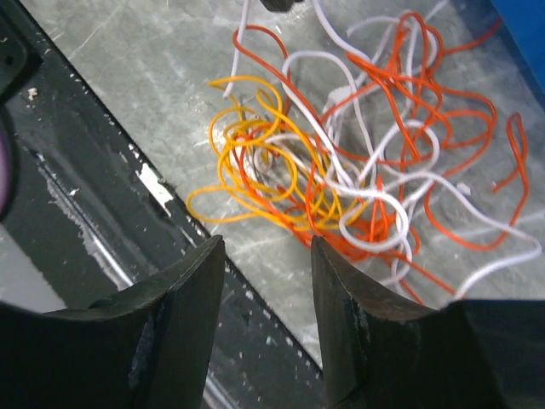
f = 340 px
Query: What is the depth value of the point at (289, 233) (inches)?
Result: 8.1 inches
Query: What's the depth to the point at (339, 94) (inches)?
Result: 7.6 inches
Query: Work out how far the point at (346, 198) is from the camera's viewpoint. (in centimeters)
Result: 19.1 centimeters
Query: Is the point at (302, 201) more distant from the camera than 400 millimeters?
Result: no
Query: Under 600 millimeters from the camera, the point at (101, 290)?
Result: yes
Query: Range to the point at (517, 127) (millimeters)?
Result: 176 millimeters
